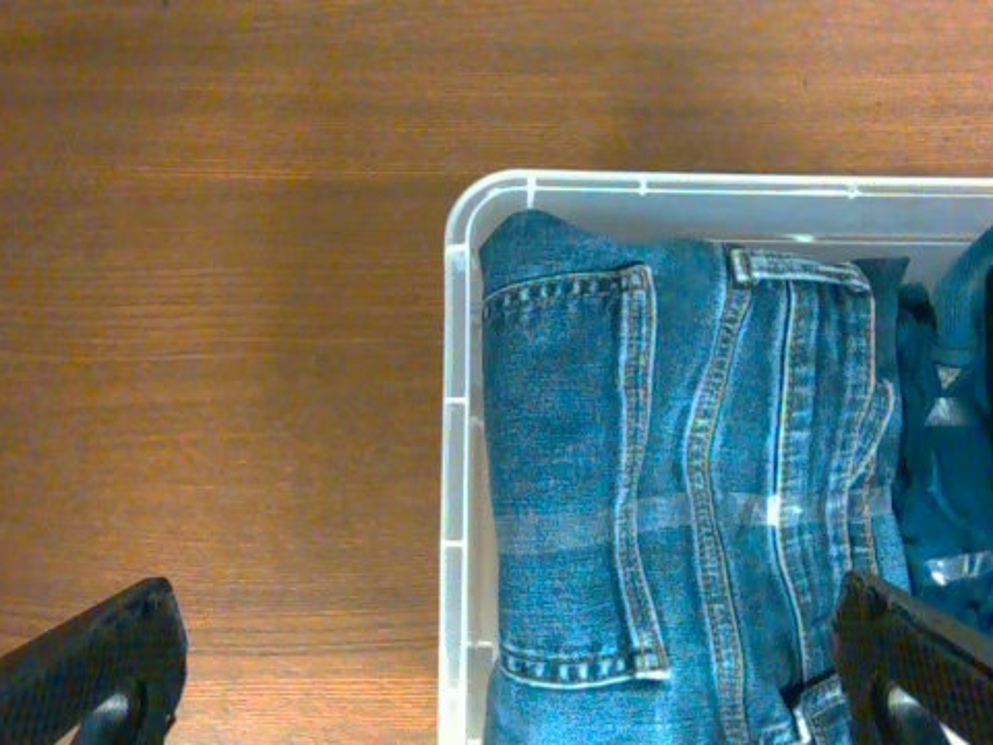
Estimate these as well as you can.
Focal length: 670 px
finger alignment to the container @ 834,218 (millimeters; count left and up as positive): -132, 9
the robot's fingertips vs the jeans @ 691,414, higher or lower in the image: lower
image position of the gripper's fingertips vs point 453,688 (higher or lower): higher
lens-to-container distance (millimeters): 275
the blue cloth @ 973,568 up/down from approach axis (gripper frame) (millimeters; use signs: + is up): -138
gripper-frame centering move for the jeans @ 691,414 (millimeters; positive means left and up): -71, -61
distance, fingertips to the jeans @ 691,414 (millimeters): 189
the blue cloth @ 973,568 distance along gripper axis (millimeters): 161
